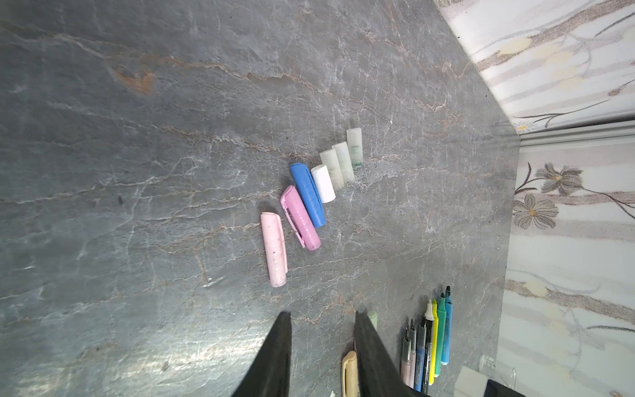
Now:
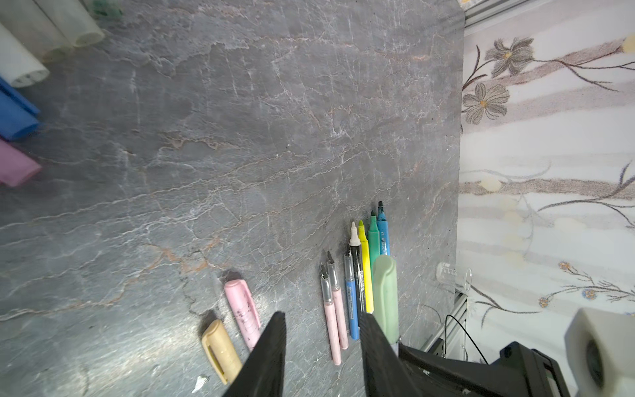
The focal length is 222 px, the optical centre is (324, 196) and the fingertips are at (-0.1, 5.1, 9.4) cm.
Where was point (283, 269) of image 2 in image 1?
[385, 325]
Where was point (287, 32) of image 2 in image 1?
[415, 165]
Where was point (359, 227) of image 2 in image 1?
[433, 304]
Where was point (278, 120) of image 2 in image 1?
[402, 219]
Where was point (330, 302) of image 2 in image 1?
[408, 362]
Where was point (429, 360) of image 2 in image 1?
out of view
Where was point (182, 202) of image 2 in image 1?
[352, 267]
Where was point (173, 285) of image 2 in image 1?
[337, 319]
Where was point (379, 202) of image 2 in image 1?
[447, 287]
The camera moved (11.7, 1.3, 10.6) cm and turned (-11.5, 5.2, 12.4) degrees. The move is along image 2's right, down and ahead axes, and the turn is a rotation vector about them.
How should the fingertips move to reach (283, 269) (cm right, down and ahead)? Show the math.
In image 1: (385, 325)
Lens distortion: small
Without the rotation = (385, 325) rotated by (11.5, -5.2, -12.4) degrees = (379, 257)
Disparity in x = 379 - 283 = 96 px
Pixels from centre = 379 - 324 = 55 px
Depth = (focal length × move right - pixels from centre × move ahead) / disparity = (222 × 11.7 - 55 × 10.6) / 96 = (2597.4 - 583) / 96 = 2014.4 / 96 = 21.0 cm
Right of the camera ≈ -3.9 cm
Down from the camera ≈ 6.5 cm
Offset = (right, down, depth) - fingertips = (-3.9, 6.5, 21.0) - (-0.1, 5.1, 9.4) = (-3.8, 1.4, 11.6) cm
If I closed now, would that point be between the fingertips? no
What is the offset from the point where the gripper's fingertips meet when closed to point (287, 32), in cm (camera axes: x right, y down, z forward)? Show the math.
In image 1: (415, 165)
Lens distortion: small
Without the rotation = (415, 165) rotated by (11.5, -5.2, -12.4) degrees = (383, 102)
Disparity in x = 383 - 287 = 96 px
Pixels from centre = 383 - 324 = 59 px
Depth = (focal length × move right - pixels from centre × move ahead) / disparity = (222 × 11.7 - 59 × 10.6) / 96 = (2597.4 - 625.4) / 96 = 1972 / 96 = 20.5 cm
Right of the camera ≈ -3.5 cm
Down from the camera ≈ -14.1 cm
Offset = (right, down, depth) - fingertips = (-3.5, -14.1, 20.5) - (-0.1, 5.1, 9.4) = (-3.4, -19.2, 11.1) cm
If I closed now, would that point be between the fingertips? no
